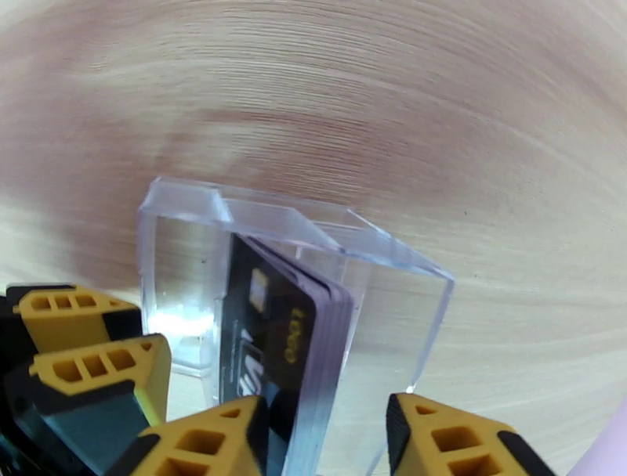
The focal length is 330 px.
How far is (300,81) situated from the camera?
12.8 centimetres

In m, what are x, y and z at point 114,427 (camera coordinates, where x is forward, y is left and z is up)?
(0.078, 0.070, -0.060)

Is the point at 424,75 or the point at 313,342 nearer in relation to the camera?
the point at 313,342

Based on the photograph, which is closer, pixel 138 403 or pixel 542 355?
pixel 138 403

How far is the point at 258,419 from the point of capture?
0.076m

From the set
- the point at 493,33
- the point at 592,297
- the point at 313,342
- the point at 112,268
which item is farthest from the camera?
the point at 592,297

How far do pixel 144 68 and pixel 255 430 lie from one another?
0.154 meters

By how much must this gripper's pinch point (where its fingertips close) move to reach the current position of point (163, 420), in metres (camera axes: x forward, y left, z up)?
(0.011, 0.065, -0.019)

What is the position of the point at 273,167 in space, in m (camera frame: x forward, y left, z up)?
(0.139, 0.022, 0.033)

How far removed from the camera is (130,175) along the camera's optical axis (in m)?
0.134

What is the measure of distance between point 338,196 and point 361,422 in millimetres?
140

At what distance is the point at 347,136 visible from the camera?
0.448ft

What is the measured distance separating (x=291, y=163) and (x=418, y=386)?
14.4 cm

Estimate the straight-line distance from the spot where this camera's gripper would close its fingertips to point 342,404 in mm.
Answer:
100

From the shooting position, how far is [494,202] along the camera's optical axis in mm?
149

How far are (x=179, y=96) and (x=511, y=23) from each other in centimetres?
17.2

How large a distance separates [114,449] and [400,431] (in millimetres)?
98

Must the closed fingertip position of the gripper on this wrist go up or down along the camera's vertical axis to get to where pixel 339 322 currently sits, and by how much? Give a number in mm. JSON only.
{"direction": "up", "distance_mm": 31}

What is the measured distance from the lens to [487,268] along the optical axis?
159 mm

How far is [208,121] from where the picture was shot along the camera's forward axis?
0.428ft

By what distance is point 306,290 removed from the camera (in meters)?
0.077

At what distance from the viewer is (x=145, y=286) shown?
150 mm

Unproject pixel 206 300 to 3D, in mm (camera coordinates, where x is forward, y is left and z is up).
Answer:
(154, 59, -27)

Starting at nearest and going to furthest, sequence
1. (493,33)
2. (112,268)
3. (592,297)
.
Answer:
(493,33)
(112,268)
(592,297)

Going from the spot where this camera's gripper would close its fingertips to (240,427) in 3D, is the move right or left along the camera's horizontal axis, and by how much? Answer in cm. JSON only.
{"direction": "left", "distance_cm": 2.3}

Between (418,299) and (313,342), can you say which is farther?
(418,299)

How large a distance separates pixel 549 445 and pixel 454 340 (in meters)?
0.235
